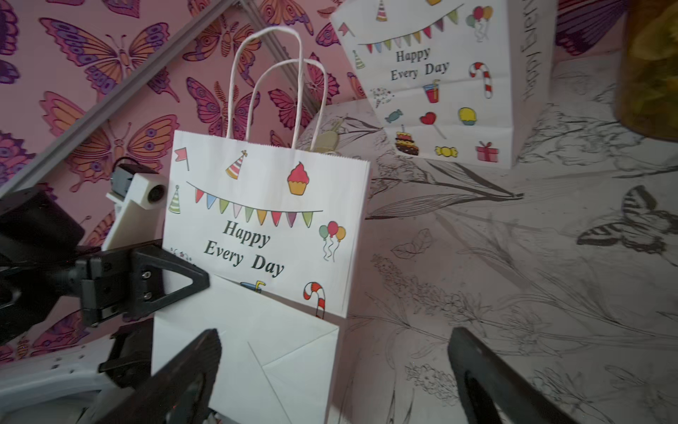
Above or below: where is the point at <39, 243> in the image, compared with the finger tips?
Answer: above
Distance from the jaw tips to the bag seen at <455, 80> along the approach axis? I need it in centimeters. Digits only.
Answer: 28.4
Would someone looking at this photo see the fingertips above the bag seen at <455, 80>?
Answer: no
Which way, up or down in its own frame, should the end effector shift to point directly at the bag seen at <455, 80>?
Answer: up
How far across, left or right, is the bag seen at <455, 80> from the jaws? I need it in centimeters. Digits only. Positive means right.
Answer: +15.6
